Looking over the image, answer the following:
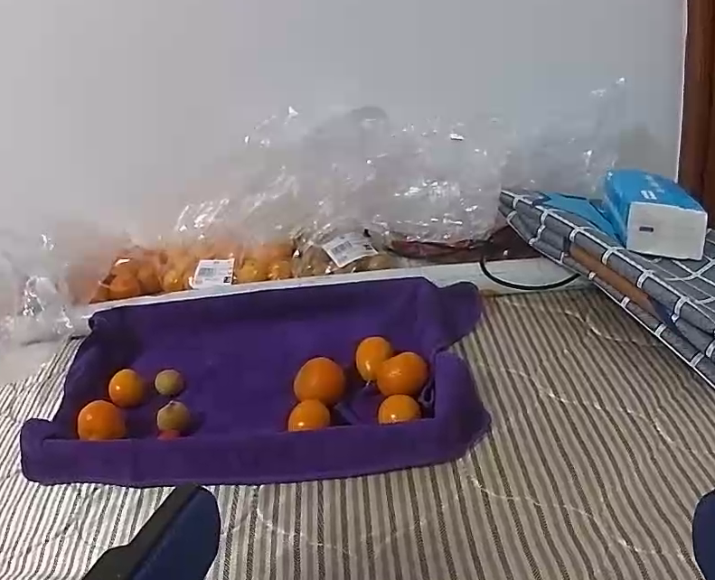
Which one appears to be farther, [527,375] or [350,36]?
[350,36]

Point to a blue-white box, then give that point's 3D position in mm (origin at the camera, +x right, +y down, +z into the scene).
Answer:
(659, 213), at (297, -81, 493)

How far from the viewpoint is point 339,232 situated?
610mm

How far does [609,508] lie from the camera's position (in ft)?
1.027

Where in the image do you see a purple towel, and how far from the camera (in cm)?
(257, 349), 51.7 cm

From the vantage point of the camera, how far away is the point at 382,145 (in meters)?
0.639

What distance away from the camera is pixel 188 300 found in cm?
55.5

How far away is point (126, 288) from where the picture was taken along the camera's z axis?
2.069 feet

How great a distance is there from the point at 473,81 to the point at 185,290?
0.423 meters

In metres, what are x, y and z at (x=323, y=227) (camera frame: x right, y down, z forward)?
(-0.039, -0.070, 0.620)

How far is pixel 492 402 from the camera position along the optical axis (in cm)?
42.1

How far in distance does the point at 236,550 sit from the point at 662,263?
1.530 ft

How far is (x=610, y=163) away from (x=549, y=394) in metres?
0.368

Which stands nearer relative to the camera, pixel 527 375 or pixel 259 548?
pixel 259 548

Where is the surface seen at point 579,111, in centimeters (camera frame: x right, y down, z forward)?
(27.2, -23.1, 63.9)

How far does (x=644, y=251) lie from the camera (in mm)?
511

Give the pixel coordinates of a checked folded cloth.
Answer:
[700,294]

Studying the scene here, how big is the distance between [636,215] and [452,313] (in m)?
0.212

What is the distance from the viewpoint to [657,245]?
50.4cm

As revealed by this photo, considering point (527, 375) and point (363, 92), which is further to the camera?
point (363, 92)
